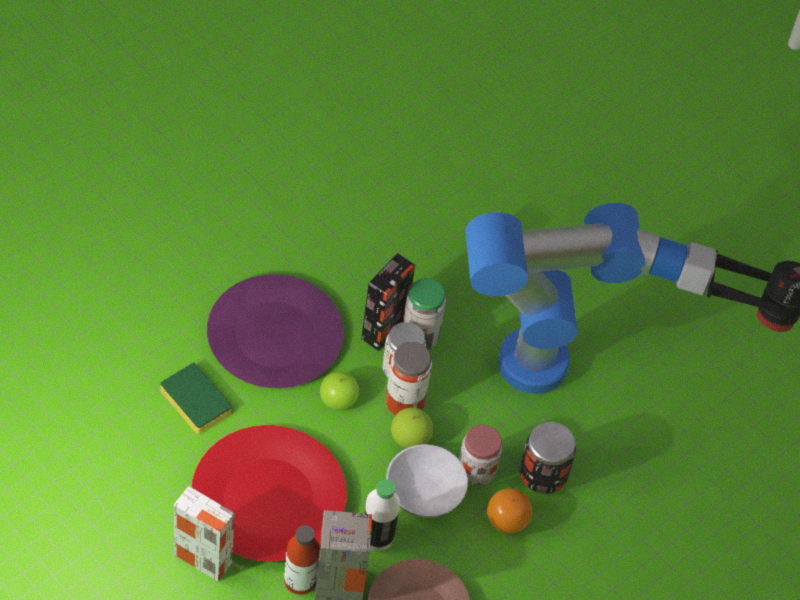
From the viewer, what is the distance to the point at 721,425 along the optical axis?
385.3 cm

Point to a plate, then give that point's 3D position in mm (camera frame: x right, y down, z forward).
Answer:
[275,331], at (-223, 57, 3878)

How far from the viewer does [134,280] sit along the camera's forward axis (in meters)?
3.919

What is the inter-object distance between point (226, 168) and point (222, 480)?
0.679m

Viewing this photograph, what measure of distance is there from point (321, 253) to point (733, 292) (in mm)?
773

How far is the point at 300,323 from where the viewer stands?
389.3 cm

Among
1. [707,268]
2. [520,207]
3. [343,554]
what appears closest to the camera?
[343,554]

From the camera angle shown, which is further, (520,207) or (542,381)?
(520,207)

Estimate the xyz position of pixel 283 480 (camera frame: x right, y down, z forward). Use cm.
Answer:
(-20.0, 31.0, 370.7)

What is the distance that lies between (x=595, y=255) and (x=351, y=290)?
50.1 cm

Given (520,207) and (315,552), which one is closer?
(315,552)

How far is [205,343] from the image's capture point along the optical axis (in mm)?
3856

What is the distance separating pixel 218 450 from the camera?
12.174 ft

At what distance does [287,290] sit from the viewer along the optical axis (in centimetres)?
392.2

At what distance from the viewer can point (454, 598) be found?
3600mm

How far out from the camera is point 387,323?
3827 mm

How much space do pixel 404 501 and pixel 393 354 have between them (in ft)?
0.860

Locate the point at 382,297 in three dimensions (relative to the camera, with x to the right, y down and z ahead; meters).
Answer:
(-0.030, -0.004, 3.745)

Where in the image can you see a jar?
(426, 308)
